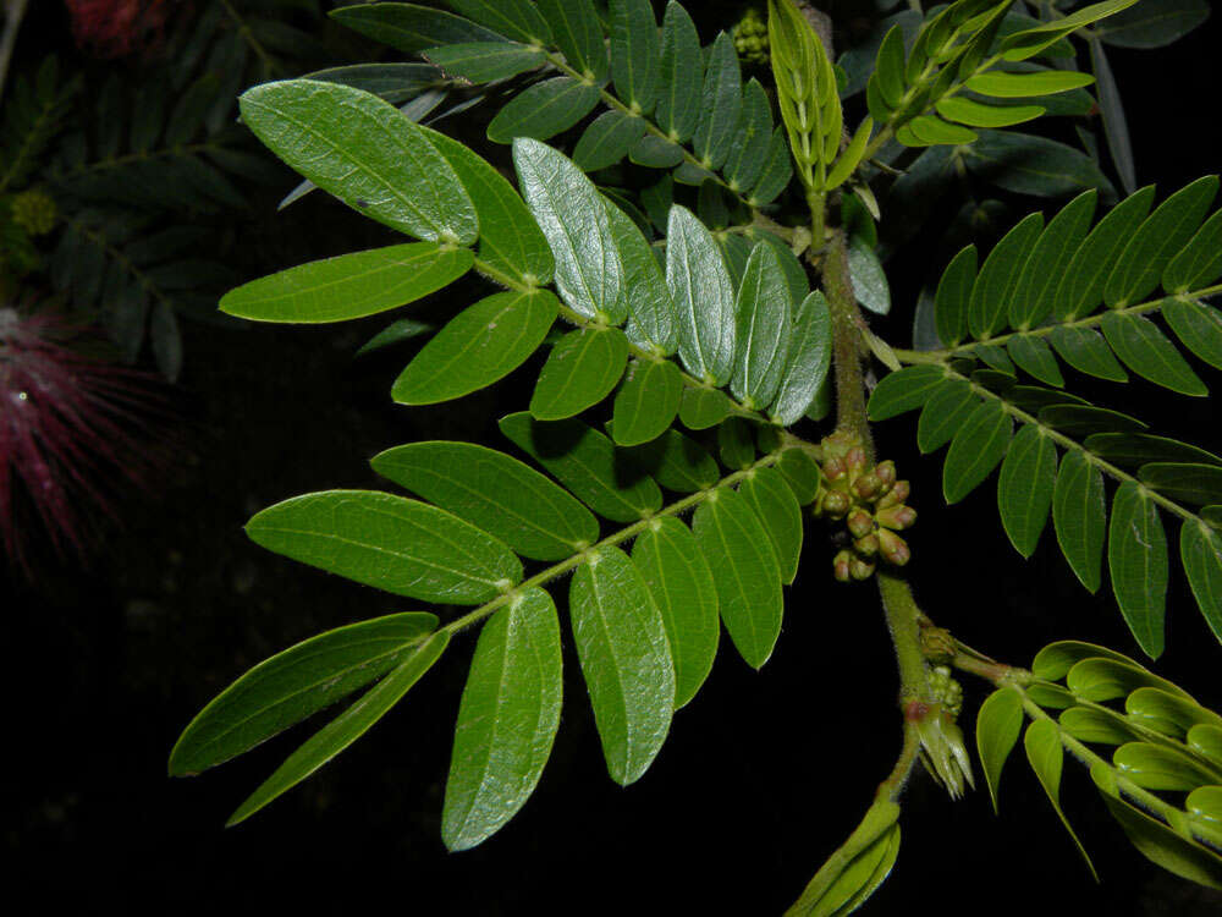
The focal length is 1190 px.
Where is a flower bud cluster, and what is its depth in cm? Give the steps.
Pixel: (863, 508)
Endpoints: (841, 433), (873, 574)
Size in the image = sqrt((873 - 841)**2 + (574 - 433)**2) = 145 px
Real size ~ 1.6 cm
Depth = focal length * real size / size in the image = 1190 * 1.6 / 145 = 13.1 cm
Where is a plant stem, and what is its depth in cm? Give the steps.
Pixel: (846, 341)
Endpoints: (834, 231), (870, 456)
Size in the image = sqrt((870 - 834)**2 + (456 - 231)**2) = 228 px
Real size ~ 2.7 cm
Depth = focal length * real size / size in the image = 1190 * 2.7 / 228 = 14.1 cm
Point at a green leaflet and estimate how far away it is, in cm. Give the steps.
Pixel: (297, 687)
Endpoints: (170, 758), (429, 614)
Size in the image = sqrt((429 - 170)**2 + (758 - 614)**2) = 296 px
Real size ~ 2.7 cm
Depth = focal length * real size / size in the image = 1190 * 2.7 / 296 = 10.9 cm
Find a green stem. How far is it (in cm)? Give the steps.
Pixel: (606, 542)
Endpoints: (445, 630), (780, 451)
Size in the image = sqrt((780 - 445)**2 + (630 - 451)**2) = 380 px
Real size ~ 3.8 cm
Depth = focal length * real size / size in the image = 1190 * 3.8 / 380 = 11.9 cm
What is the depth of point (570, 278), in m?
0.12
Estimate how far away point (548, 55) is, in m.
0.14
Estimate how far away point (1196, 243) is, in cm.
13.5
